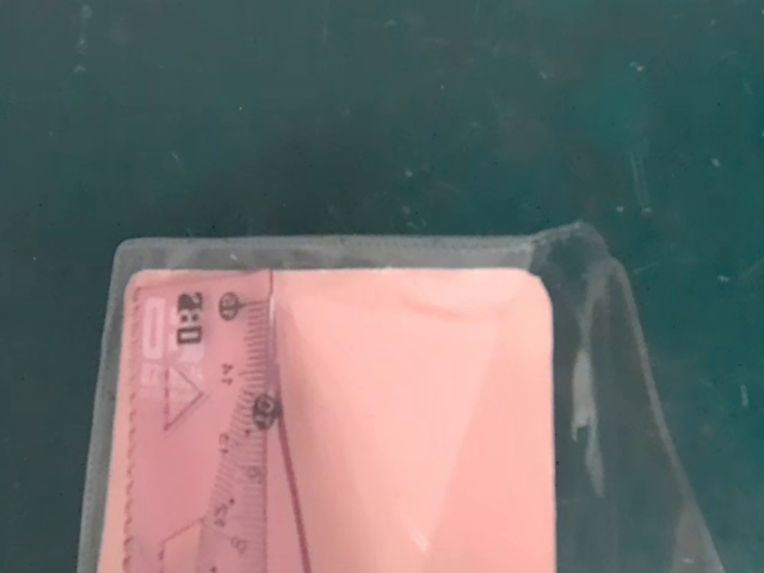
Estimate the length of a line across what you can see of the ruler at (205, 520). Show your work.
Real size ≈ 1.9 cm
Opposite edges: (125, 518), (267, 522)
Size in pixels = √((267 - 125)² + (522 - 518)²) = 142 px
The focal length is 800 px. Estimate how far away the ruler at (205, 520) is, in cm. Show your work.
Distance from the camera = focal length · real size / size in pixels = 800 · 1.9 / 142 = 10.7 cm
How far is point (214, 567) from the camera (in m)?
0.101
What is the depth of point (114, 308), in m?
0.142
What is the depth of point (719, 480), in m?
0.137
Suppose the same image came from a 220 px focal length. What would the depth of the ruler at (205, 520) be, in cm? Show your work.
Distance from the camera = focal length · real size / size in pixels = 220 · 1.9 / 142 = 2.9 cm
